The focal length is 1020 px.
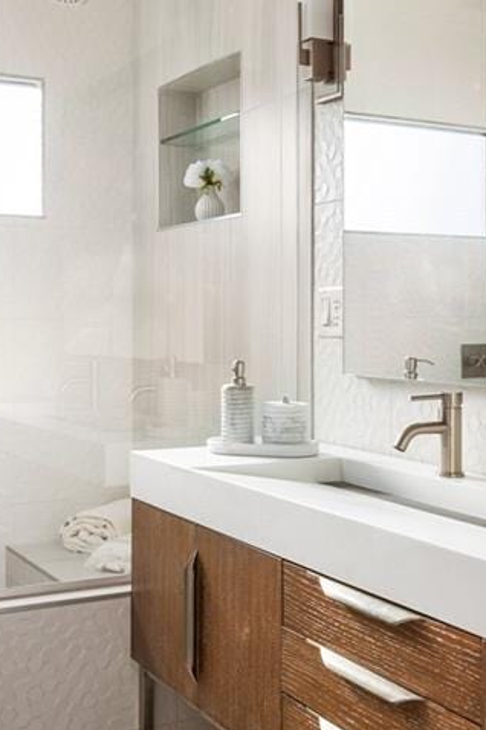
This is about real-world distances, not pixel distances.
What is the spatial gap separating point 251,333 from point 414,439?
513 mm

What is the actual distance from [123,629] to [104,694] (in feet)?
0.45

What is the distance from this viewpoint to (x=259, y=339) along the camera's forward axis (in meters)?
2.38

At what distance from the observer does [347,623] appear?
59.5 inches

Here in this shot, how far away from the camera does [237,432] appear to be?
7.10 ft

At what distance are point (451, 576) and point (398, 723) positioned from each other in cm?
25

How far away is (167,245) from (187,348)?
24 cm

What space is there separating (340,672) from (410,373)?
0.68m

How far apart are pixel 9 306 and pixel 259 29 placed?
863 millimetres

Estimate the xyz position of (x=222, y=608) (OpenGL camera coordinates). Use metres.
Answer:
(-0.04, -0.43, -1.87)

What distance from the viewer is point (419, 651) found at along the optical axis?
4.43ft

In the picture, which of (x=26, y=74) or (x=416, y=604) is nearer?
(x=416, y=604)

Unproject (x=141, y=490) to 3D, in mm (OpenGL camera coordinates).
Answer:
(-214, -264, -2188)

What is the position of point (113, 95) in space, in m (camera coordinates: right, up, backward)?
(-0.28, 0.58, -2.17)

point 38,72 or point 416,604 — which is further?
point 38,72

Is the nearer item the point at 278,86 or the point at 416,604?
the point at 416,604

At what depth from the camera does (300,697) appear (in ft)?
5.35

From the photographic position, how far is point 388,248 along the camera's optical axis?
2064 mm

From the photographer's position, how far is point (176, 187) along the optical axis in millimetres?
2253

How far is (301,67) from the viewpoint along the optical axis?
227 centimetres

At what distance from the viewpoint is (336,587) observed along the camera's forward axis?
1519 millimetres
